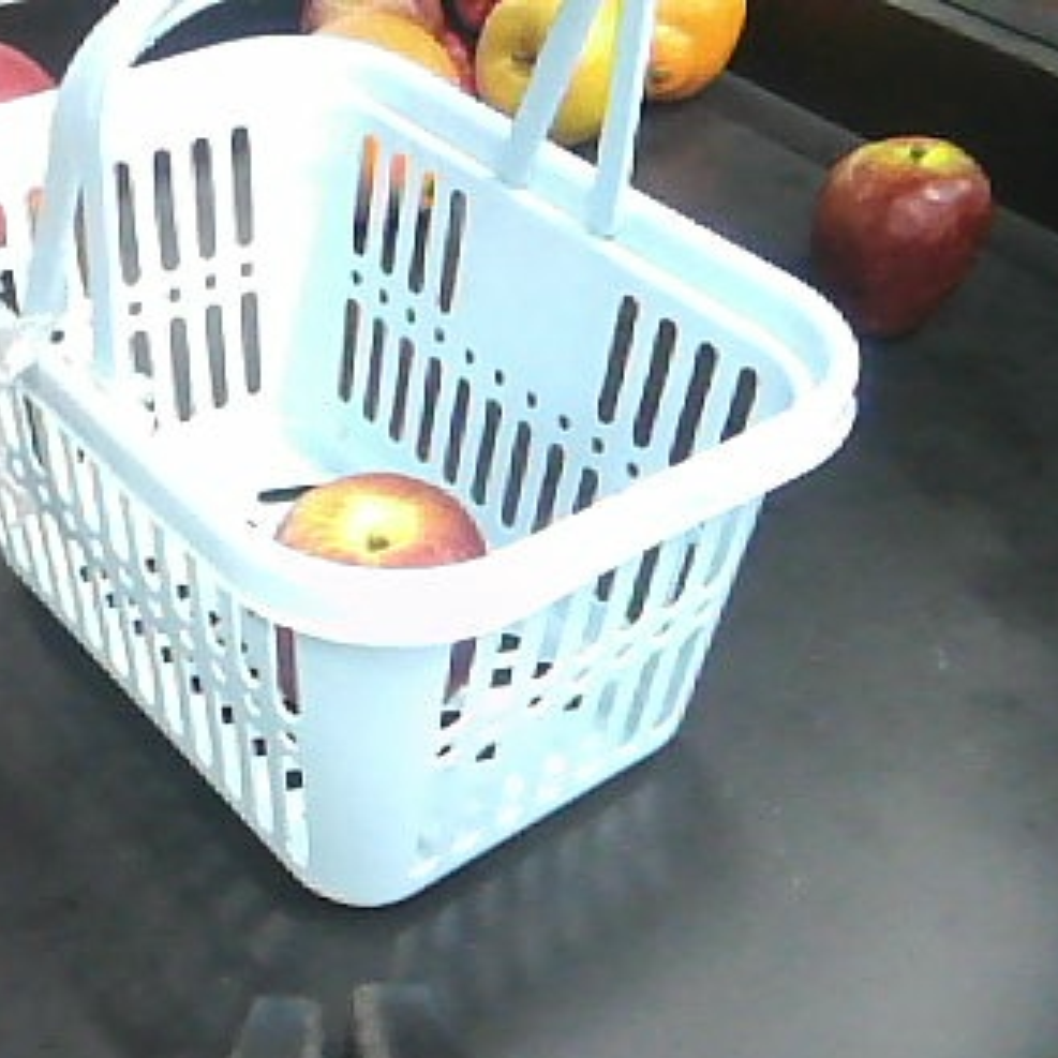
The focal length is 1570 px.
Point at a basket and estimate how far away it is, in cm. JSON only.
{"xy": [313, 271], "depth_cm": 59.1}
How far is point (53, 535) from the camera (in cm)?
49.6
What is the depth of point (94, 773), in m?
0.51
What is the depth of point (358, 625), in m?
0.36
